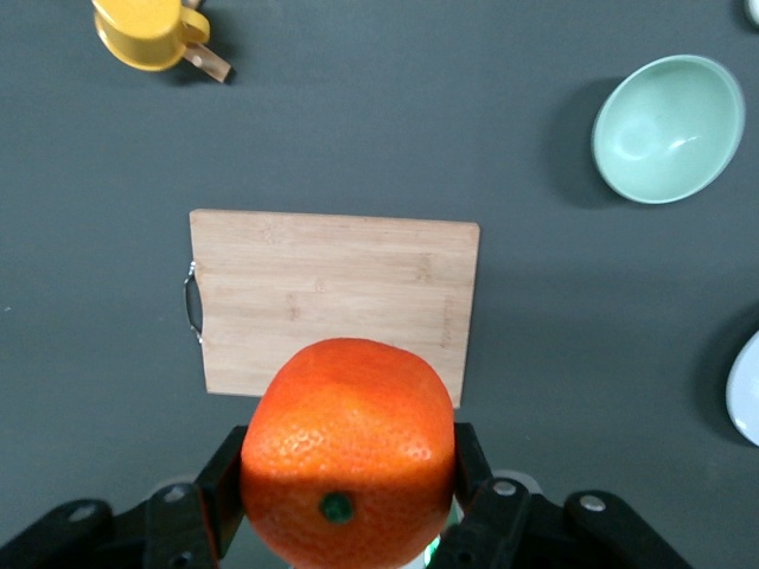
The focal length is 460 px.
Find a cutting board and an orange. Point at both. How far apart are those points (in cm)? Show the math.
Cutting board: pixel (288, 281), depth ≈ 54.6 cm
Orange: pixel (346, 473), depth ≈ 12.2 cm
Offset across the image ≈ 11.8 cm
Depth offset = 54.6 − 12.2 = 42.4 cm
Total distance = √(offset across the image² + depth offset²) = √(11.8² + 42.4²) = 44.0 cm
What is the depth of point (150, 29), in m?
0.38
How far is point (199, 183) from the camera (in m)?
0.52
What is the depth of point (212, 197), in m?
0.53
